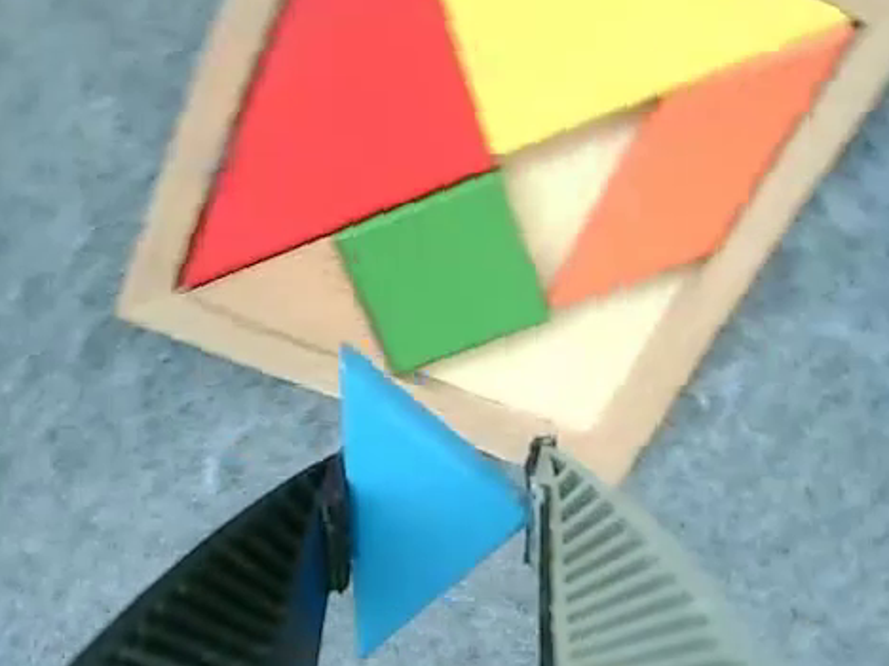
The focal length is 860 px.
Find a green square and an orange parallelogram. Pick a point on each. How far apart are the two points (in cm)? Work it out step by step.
Green square: pixel (443, 270), depth ≈ 18.0 cm
Orange parallelogram: pixel (699, 166), depth ≈ 17.0 cm
Difference in the image plane ≈ 5.4 cm
Depth difference = 18.0 - 17.0 = 1.0 cm
Distance = √(difference in the image plane² + depth difference²) = √(5.4² + 1.0²) = 5.5 cm
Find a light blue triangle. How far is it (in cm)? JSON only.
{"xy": [411, 503], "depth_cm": 12.4}
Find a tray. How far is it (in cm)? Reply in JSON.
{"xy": [586, 357], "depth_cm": 19.7}
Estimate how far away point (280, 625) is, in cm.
9.5
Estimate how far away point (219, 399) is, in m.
0.206
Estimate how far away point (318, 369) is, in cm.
19.2
